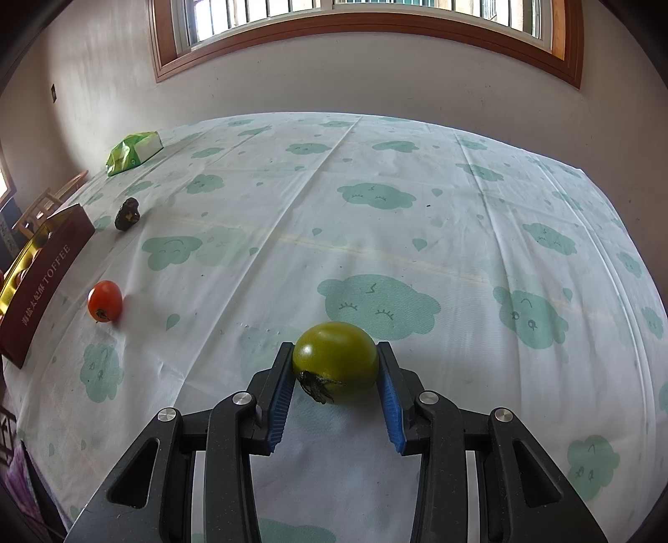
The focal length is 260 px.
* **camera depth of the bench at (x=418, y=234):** 7 inches.
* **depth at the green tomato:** 4 inches.
